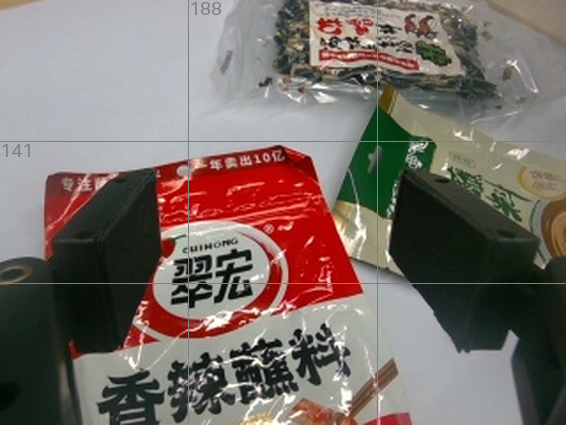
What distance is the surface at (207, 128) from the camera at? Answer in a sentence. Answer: From the look of it, the surface at (207, 128) is 26.6 cm from the camera.
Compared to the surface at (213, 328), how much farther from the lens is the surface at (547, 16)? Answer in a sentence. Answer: The distance from the camera to the surface at (547, 16) exceeds that to the surface at (213, 328) by 19.3 cm.
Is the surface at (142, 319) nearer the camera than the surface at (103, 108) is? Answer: Yes.
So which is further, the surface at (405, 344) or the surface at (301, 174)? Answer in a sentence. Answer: As for the surface at (405, 344) and the surface at (301, 174), the farther away is the surface at (301, 174).
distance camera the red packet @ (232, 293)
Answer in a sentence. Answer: The red packet @ (232, 293) appears at a camera distance of 19.4 cm.
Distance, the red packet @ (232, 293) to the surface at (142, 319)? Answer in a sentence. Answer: As the crow flies, the red packet @ (232, 293) to the surface at (142, 319) is 4.5 cm.
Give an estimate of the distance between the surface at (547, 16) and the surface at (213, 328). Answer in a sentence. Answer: The direct distance between the surface at (547, 16) and the surface at (213, 328) works out to 41.4 cm.
